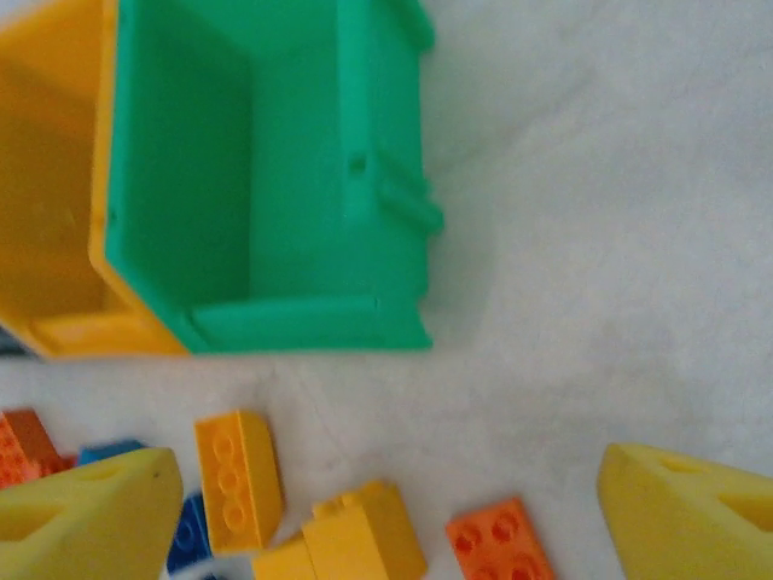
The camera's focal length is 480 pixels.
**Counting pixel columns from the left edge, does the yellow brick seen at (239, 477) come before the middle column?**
yes

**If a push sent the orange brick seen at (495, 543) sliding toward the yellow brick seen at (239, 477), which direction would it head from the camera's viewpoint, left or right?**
left

